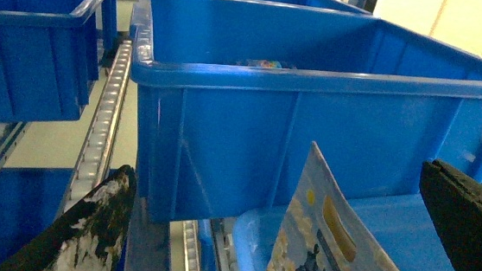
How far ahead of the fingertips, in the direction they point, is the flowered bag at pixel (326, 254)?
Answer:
approx. 71 mm
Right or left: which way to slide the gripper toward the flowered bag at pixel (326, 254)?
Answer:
right
